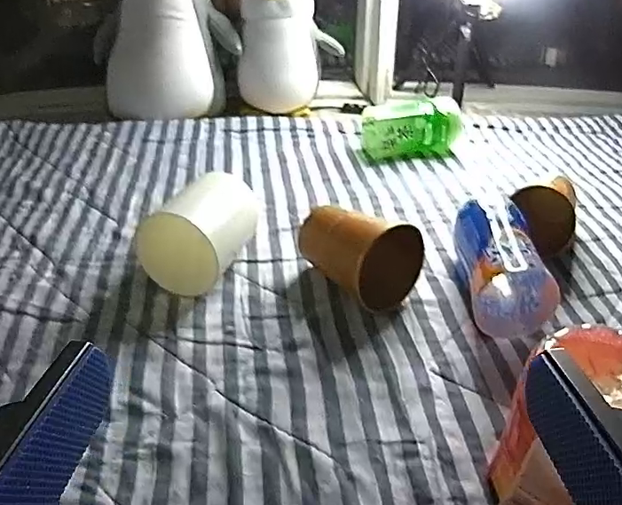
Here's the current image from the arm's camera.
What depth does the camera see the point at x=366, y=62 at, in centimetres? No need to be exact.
84 cm
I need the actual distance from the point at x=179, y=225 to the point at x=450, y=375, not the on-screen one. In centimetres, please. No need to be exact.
22 cm
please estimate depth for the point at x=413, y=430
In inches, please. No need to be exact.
13 in
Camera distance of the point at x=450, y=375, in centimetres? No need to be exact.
36 cm
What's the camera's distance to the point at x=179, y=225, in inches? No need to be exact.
16 in
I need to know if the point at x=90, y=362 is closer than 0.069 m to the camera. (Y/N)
N
